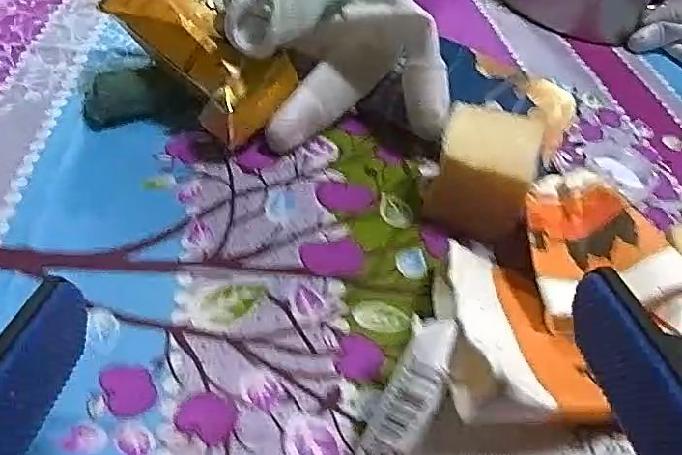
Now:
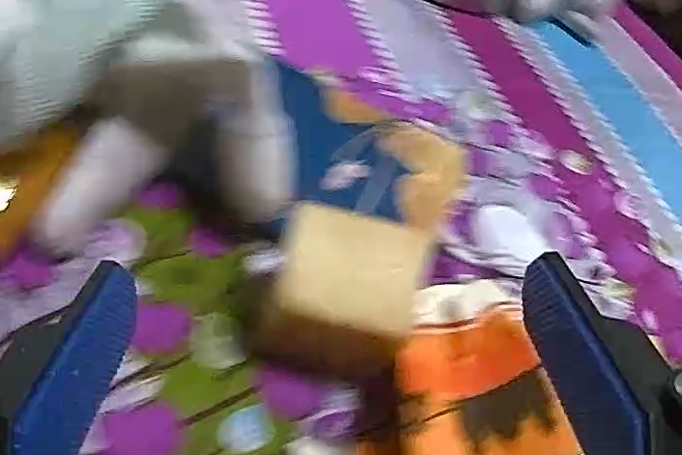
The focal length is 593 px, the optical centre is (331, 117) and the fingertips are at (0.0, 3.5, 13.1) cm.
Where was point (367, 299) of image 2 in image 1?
[503, 155]
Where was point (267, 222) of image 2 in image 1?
[432, 135]
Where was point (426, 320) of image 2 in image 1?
[546, 192]
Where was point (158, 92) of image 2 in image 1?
[365, 38]
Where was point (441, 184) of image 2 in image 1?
[560, 118]
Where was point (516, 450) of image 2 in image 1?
[610, 258]
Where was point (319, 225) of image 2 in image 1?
[470, 114]
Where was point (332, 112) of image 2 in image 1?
[483, 69]
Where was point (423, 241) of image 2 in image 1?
[544, 139]
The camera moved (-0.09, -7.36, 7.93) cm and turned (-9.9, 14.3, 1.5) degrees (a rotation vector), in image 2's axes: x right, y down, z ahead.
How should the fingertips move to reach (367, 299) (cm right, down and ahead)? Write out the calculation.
Match in image 1: (503, 155)
Lens distortion: small
Corrected for the turn = (503, 155) rotated by (9.9, -14.3, -1.5) degrees = (350, 50)
Disparity in y = 50 - 299 = -249 px
Pixels from centre = 50 - 117 = -67 px
Depth = (focal length · move down - pixels from centre · move ahead) / disparity = (593 · (-7.36) - (-67) · 7.93) / (-249) = (-4364.48 - (-531.31)) / (-249) = -3833.17 / (-249) = 15.4 cm
Right of the camera ≈ 1.0 cm
Down from the camera ≈ 4.9 cm
From the fingertips = (right, down, depth) - fingertips = (1.0, 4.9, 15.4) - (0.0, 3.5, 13.1) = (1.0, 1.4, 2.3) cm
Would the fingertips close on that exact spot? no
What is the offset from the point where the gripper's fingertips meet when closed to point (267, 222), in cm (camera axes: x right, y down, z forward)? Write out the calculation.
Match in image 1: (432, 135)
Lens distortion: small
Corrected for the turn = (432, 135) rotated by (9.9, -14.3, -1.5) degrees = (282, 31)
Disparity in y = 31 - 222 = -191 px
Pixels from centre = 31 - 117 = -86 px
Depth = (focal length · move down - pixels from centre · move ahead) / disparity = (593 · (-7.36) - (-86) · 7.93) / (-191) = (-4364.48 - (-681.98)) / (-191) = -3682.5 / (-191) = 19.3 cm
Right of the camera = (x - centre x) · depth / focal length = (267 - 331) · 19.3 / 593 = -2.1 cm
Down from the camera = (y - centre y) · depth / focal length = (222 - 117) · 19.3 / 593 = 3.4 cm
From the fingertips = (right, down, depth) - fingertips = (-2.1, 3.4, 19.3) - (0.0, 3.5, 13.1) = (-2.1, -0.1, 6.2) cm
Would the fingertips close on that exact spot? no
